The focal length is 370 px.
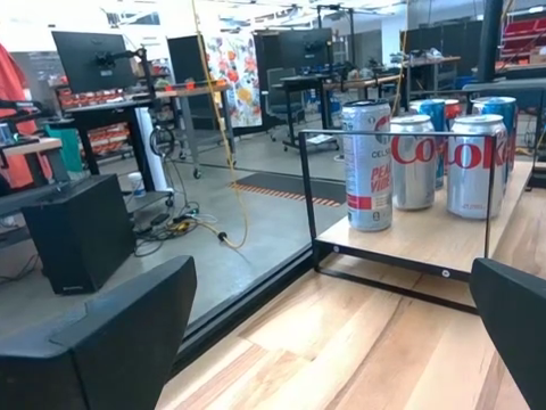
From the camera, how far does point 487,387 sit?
0.265m

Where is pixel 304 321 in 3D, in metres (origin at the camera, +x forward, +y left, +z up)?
(0.377, -0.033, -0.120)

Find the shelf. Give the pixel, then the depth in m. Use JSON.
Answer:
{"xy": [423, 238], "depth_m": 0.415}

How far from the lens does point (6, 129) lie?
1986 millimetres

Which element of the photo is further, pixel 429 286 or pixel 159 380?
pixel 429 286

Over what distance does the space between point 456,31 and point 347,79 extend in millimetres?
1485

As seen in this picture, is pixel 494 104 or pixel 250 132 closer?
pixel 494 104

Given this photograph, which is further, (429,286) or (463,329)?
(429,286)

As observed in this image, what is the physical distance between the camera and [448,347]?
1.015 ft

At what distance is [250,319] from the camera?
0.394 meters

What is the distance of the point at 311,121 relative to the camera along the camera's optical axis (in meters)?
4.934

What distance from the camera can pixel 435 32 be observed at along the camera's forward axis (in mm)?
4193

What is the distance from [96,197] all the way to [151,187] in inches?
37.30

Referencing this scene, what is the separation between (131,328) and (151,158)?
304.4 centimetres

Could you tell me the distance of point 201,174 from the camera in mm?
3962

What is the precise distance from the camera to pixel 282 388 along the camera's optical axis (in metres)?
0.299

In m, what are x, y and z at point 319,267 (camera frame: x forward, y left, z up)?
(0.473, -0.060, -0.080)

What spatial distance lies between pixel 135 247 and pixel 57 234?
601mm
